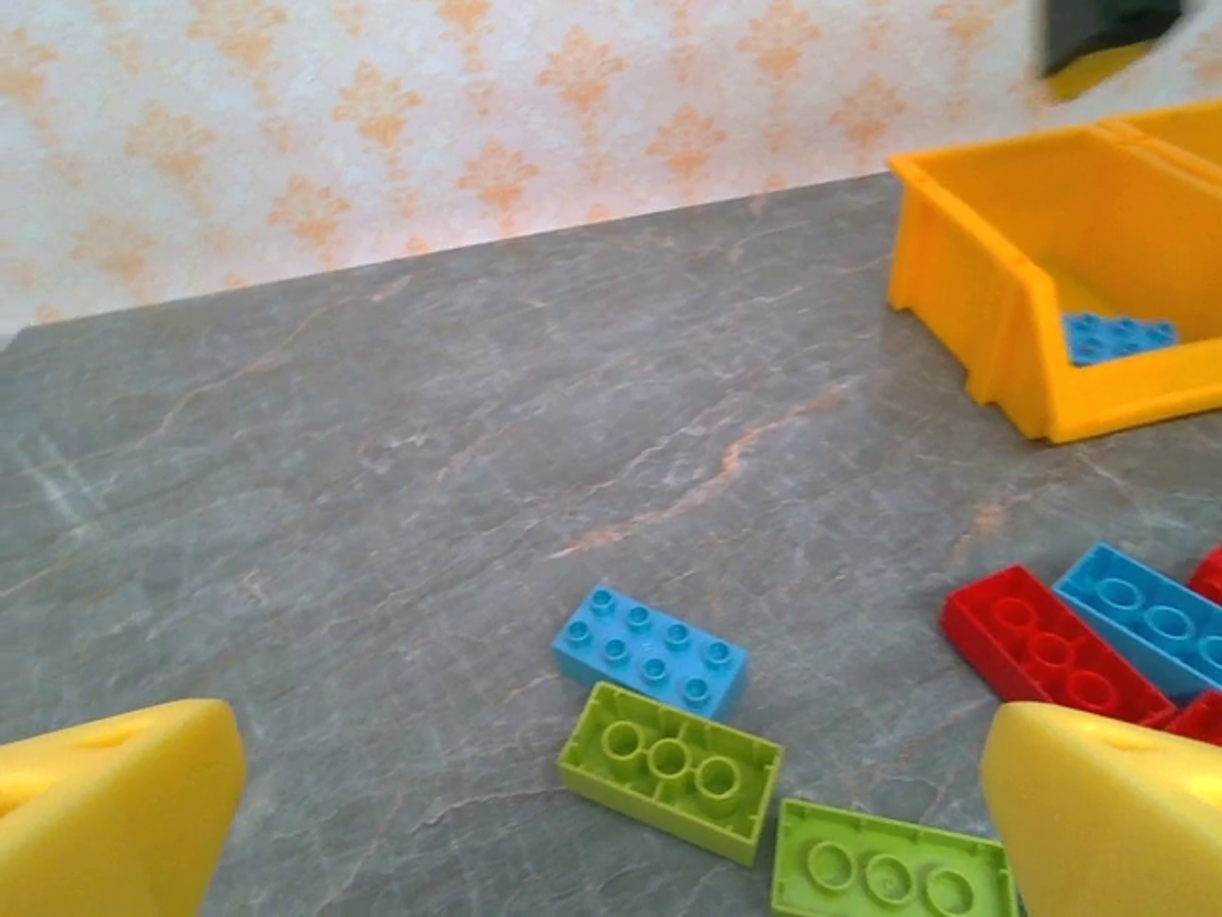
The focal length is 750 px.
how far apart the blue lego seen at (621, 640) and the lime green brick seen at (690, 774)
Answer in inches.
2.0 in.
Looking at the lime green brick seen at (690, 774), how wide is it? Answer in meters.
0.036 m.
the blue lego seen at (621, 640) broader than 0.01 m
Yes.
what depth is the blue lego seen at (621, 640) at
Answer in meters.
0.266 m.
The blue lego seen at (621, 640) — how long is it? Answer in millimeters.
65 mm.
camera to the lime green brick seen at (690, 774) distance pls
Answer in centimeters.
23.3 cm.
